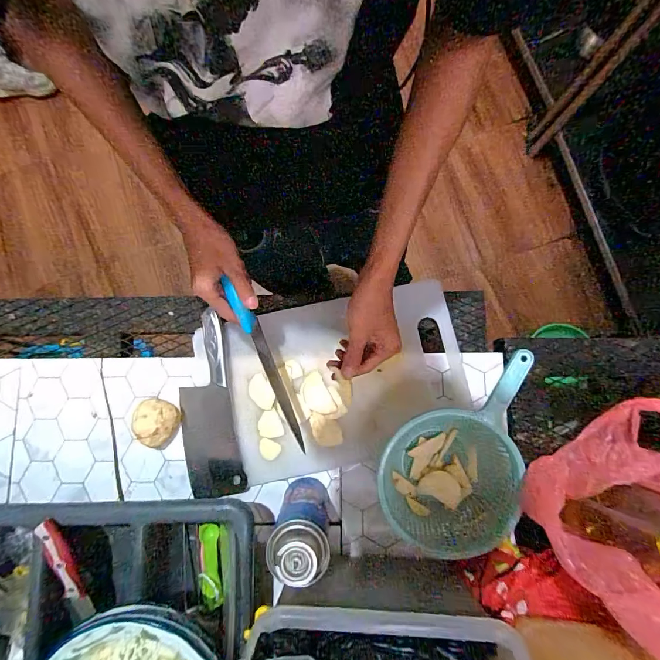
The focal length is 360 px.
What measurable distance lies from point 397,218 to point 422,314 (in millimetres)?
217

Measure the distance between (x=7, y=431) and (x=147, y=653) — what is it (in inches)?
15.42

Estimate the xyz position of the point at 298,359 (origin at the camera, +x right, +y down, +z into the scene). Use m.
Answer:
(-0.050, 0.045, 0.554)

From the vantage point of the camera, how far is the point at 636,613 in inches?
10.80

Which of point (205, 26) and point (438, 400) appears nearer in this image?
point (205, 26)

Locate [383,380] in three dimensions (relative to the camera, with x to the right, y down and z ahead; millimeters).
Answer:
(81, 77, 542)

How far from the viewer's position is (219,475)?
1.728 ft

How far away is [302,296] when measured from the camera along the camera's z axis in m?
0.57

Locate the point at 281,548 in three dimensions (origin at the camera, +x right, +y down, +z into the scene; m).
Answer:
(-0.050, 0.222, 0.362)

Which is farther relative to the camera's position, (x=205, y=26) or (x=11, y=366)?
(x=11, y=366)

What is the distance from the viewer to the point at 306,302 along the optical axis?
580mm

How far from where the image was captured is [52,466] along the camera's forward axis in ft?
1.75

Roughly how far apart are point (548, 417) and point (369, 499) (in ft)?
0.95

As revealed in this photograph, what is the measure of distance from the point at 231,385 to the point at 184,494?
0.569 ft

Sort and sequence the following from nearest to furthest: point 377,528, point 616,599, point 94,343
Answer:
point 616,599
point 377,528
point 94,343

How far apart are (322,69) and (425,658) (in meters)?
0.55

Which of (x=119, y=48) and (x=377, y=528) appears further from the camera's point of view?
(x=377, y=528)

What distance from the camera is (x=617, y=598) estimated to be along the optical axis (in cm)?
28.7

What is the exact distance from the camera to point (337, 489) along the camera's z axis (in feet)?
1.76

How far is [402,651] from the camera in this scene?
35.8cm

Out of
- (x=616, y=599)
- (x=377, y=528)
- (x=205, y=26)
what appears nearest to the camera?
(x=205, y=26)

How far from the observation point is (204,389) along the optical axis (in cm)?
54.4

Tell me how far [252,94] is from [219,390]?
38.6 centimetres
